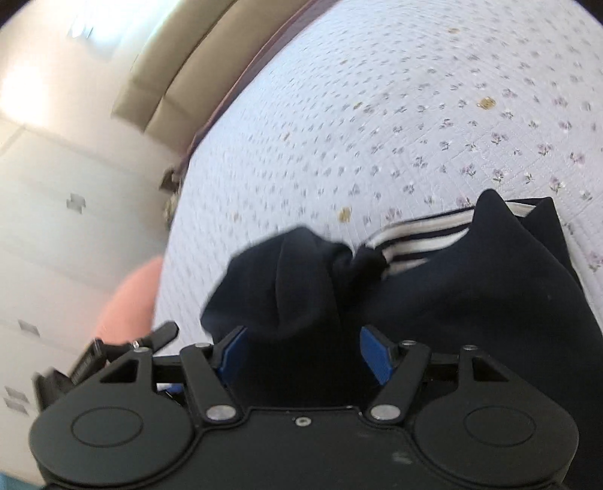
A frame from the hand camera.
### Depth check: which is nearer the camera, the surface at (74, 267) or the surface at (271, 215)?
surface at (271, 215)

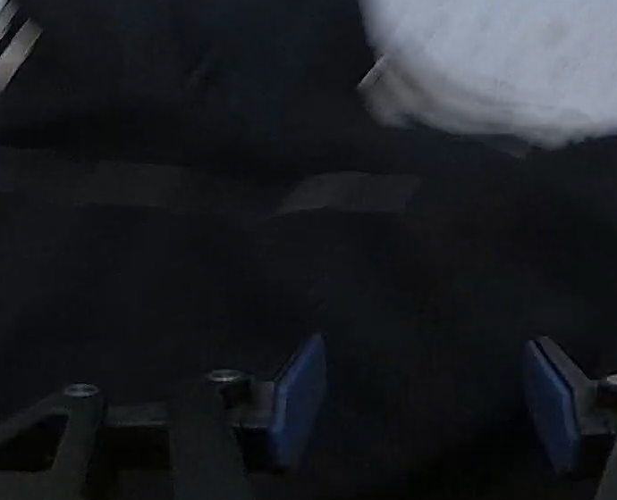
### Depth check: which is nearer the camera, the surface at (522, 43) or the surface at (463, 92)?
surface at (463, 92)

